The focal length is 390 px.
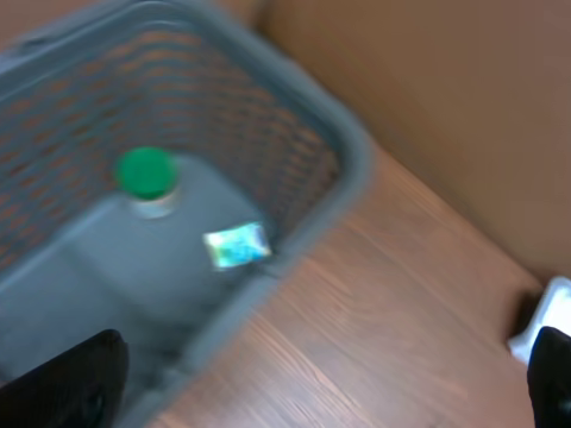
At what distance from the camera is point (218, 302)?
524 millimetres

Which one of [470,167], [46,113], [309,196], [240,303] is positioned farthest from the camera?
[470,167]

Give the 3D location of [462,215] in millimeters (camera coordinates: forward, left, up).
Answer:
(690, -328, -3)

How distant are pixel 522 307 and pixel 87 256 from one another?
68.9cm

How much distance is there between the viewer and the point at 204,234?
0.558 metres

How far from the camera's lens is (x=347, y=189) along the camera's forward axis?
0.324 metres

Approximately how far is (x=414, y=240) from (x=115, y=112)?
0.487 meters

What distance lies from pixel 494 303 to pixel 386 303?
20.3 cm

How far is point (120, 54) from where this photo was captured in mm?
391

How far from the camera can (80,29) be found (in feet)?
1.133

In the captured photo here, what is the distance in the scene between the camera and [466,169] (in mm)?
620

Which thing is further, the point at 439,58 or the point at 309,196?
the point at 439,58

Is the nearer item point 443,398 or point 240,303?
point 240,303

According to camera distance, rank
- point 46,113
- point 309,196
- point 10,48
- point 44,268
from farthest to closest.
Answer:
point 44,268 > point 309,196 > point 46,113 > point 10,48

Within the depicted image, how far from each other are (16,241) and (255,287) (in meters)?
0.347

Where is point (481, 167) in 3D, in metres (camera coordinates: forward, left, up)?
(0.597, -0.315, 0.076)

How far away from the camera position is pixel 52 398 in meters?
0.072

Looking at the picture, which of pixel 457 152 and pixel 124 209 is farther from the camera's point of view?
pixel 457 152

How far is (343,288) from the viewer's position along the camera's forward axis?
59.6cm

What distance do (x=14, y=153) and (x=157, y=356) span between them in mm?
272

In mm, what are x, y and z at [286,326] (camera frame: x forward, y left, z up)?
(558, -2, -162)

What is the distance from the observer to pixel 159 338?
49.7cm

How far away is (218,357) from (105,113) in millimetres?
333
